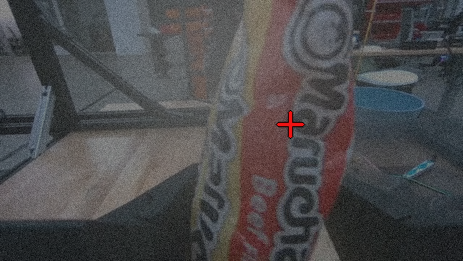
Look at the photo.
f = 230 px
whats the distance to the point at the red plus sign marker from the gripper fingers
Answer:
5.1 cm
